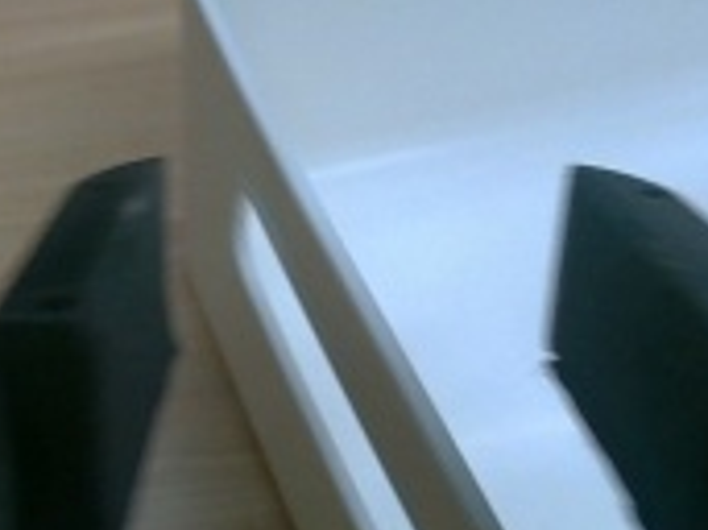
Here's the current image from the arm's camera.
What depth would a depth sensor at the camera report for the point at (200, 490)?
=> around 0.191 m
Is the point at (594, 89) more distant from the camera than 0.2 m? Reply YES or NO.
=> YES
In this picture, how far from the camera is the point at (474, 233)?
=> around 0.241 m
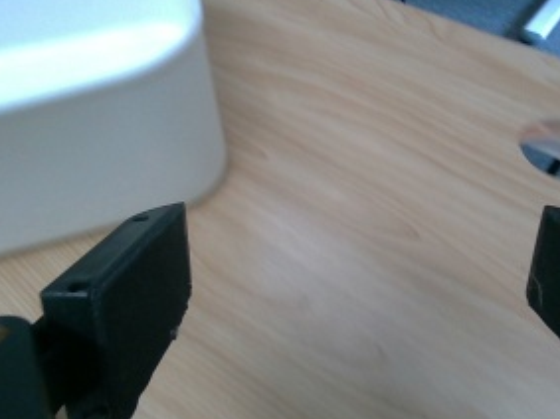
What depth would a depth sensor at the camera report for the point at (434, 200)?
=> around 0.223 m
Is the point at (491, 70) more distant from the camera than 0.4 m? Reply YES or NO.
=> NO
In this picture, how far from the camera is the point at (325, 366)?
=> around 0.180 m
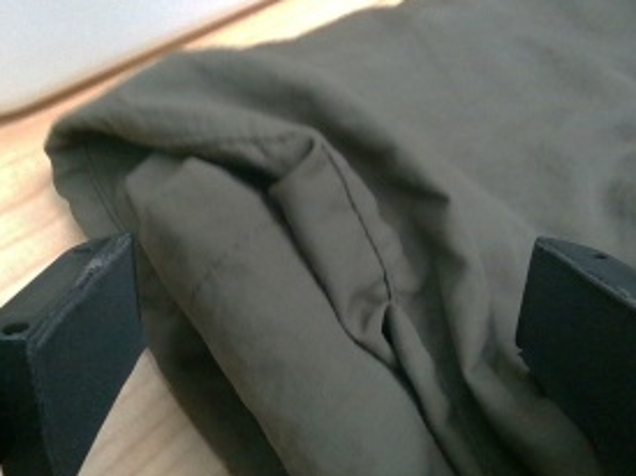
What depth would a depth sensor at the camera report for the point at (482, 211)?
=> around 0.111 m
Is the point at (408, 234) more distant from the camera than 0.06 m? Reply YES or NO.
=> YES
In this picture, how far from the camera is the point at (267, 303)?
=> around 0.089 m
